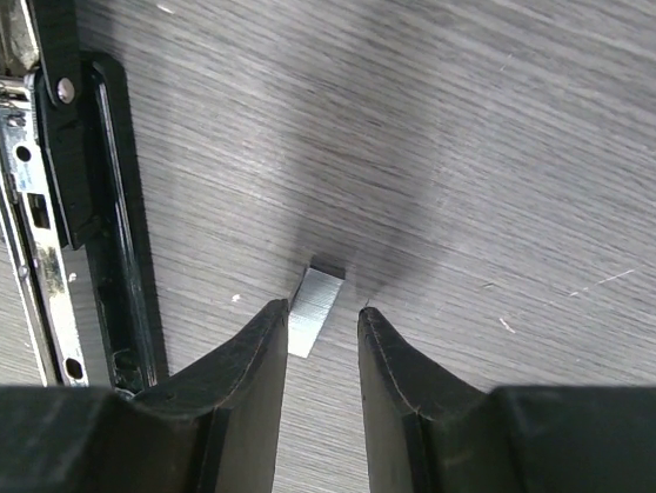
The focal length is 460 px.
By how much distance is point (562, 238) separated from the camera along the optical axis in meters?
0.143

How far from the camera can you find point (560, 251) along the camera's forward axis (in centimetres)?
14.5

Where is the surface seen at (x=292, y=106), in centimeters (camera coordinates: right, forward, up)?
(-1.0, 13.0, 3.9)

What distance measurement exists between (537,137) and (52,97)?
12.5 centimetres

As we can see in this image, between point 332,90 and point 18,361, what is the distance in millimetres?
168

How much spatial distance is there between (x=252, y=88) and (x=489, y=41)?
0.064 meters

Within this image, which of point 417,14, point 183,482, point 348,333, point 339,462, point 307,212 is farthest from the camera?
point 339,462

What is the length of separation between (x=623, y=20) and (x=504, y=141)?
0.127 feet

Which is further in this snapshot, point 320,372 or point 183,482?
point 320,372

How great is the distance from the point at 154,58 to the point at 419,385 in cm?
11.0

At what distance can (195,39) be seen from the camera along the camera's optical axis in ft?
0.407

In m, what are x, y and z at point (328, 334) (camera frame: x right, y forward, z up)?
(0.000, 0.168, -0.032)

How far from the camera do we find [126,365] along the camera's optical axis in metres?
0.171

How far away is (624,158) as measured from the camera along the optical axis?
0.130 metres

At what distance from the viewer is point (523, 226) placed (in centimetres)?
14.2

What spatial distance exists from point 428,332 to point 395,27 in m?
0.100

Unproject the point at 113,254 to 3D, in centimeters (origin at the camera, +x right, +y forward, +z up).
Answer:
(-6.9, 14.7, -0.3)

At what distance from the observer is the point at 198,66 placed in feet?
0.417

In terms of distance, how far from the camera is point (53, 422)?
0.032 m

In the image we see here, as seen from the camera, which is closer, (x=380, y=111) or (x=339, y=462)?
(x=380, y=111)

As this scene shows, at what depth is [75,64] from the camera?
0.114m

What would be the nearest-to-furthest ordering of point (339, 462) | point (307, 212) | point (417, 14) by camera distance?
point (417, 14) < point (307, 212) < point (339, 462)
